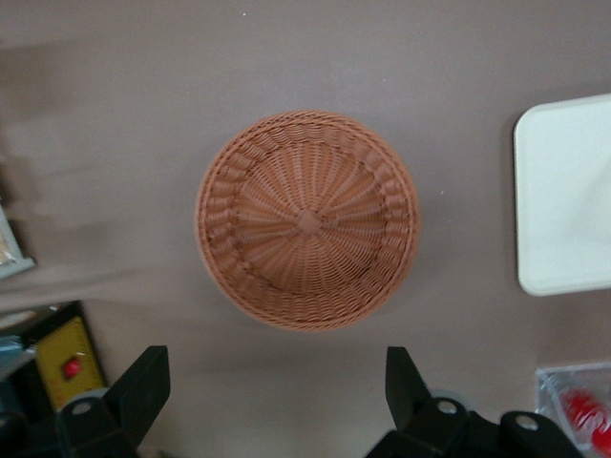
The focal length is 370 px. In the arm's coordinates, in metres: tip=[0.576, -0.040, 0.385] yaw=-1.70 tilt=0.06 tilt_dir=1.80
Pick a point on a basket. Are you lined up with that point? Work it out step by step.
Basket: at (307, 219)
Going straight down, the gripper lands at: (312, 222)
Offset right in the image ≈ -0.008 m
Offset up in the image ≈ 0.004 m
Image right, in the arm's axes = (cos(yaw), sin(yaw)) = (cos(-1.70), sin(-1.70)) = (-0.129, -0.992)
Image up, in the arm's axes = (-sin(yaw), cos(yaw)) = (0.992, -0.129)
Move = offset right · image right + offset up · image up = -0.008 · (-0.129, -0.992) + 0.004 · (0.992, -0.129) = (0.005, 0.007) m
Goal = tip + move = (0.576, -0.040) + (0.005, 0.007) = (0.581, -0.033) m
Length of the move = √(0.005² + 0.007²) = 0.009 m
Lined up (within 0.02 m)? 0.009 < 0.02, so yes
